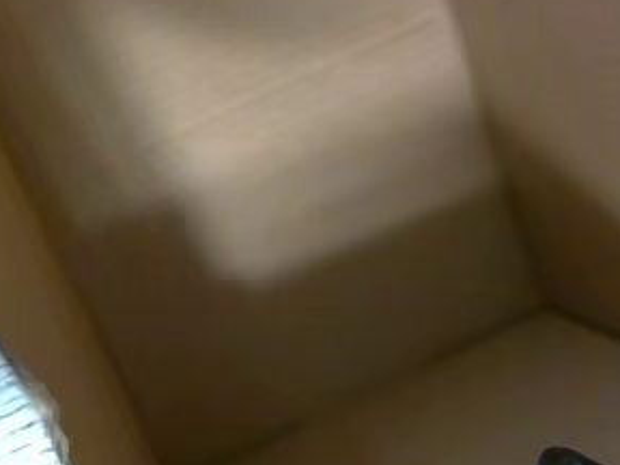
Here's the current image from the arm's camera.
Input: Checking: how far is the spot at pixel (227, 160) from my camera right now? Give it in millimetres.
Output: 199 millimetres
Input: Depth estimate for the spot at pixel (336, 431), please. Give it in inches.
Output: 8.4 inches
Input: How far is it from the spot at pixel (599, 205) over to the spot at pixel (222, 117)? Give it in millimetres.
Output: 100 millimetres
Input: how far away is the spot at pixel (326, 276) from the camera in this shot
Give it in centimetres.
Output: 21.5 centimetres
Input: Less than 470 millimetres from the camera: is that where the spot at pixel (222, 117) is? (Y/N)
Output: Y
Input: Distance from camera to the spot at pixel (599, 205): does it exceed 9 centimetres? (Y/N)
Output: Y
